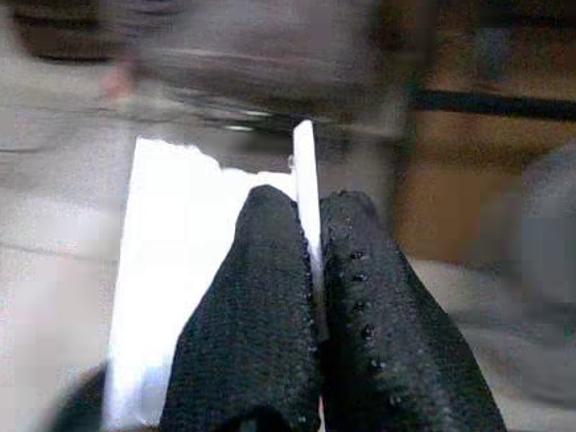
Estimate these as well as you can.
Input: Need the farther of the surface at (130,307) and the surface at (255,245) from the camera.
Output: The surface at (130,307).
Input: which is deeper the surface at (356,256) or the surface at (266,58)
Output: The surface at (266,58).
Input: What depth would a depth sensor at the camera report for the surface at (136,412)?
Output: ~9.3 cm.
Input: Work out how far the small white card at (169,256) is from the camera's viewpoint.
Output: ~11.3 cm.
Input: Depth check: which is nearer the camera, the surface at (143,72) or the surface at (548,390)?
Output: The surface at (548,390).
Input: Estimate the true distance between the surface at (548,390) and the small white card at (169,256).
Output: ~80.7 cm.
Input: Next, the distance between the surface at (255,245) and the surface at (136,412).
Output: ~4.2 cm.
